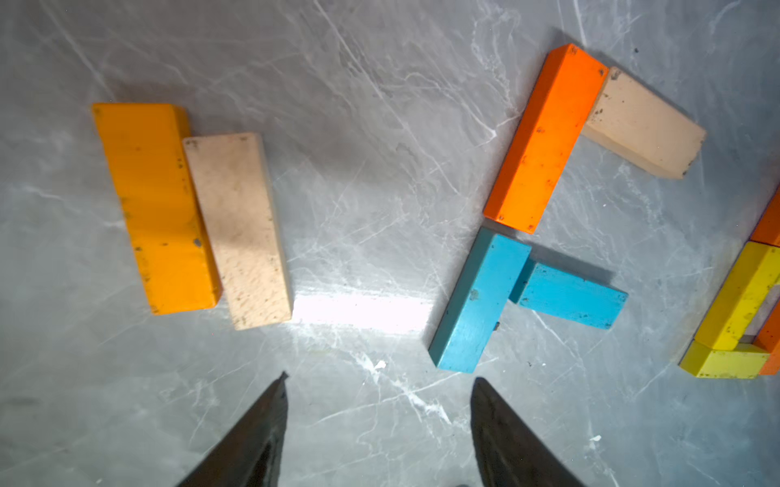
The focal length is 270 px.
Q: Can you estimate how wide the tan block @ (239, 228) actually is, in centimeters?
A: 3.1 cm
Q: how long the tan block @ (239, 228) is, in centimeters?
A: 8.8 cm
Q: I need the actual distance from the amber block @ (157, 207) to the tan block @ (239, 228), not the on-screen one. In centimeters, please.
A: 3.3 cm
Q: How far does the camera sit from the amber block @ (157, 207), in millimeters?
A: 118 mm
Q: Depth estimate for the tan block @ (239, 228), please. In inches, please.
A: 5.0 in
